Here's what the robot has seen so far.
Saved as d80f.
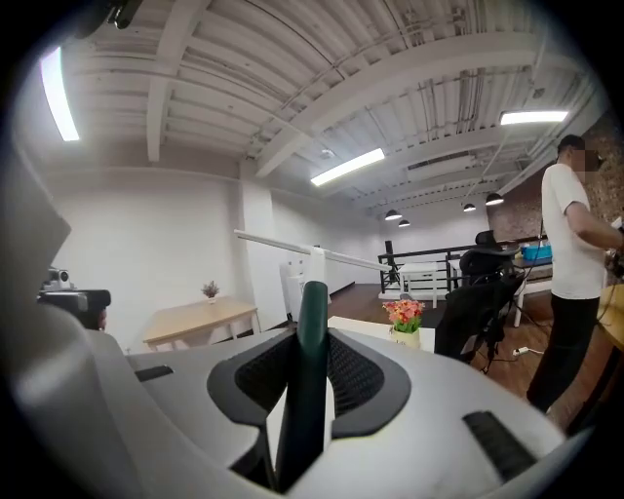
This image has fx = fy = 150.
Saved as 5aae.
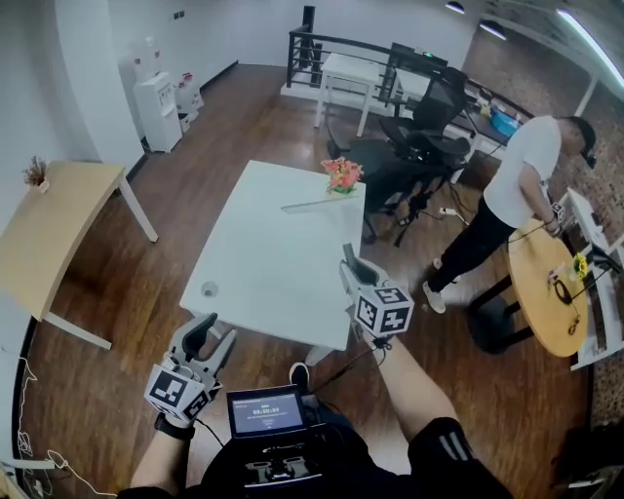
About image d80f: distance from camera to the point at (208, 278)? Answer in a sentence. The depth at the point at (208, 278) is 1.79 m.
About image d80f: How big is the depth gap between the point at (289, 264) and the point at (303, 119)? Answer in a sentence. Relative to the camera, the point at (289, 264) is deeper than the point at (303, 119) by 1.15 m.
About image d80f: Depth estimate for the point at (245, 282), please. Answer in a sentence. The depth at the point at (245, 282) is 2.20 m.
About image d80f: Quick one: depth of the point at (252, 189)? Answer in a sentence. Along the camera's viewing axis, the point at (252, 189) is 2.17 m out.
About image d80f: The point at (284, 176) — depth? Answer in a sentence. The point at (284, 176) has a depth from the camera of 2.86 m.
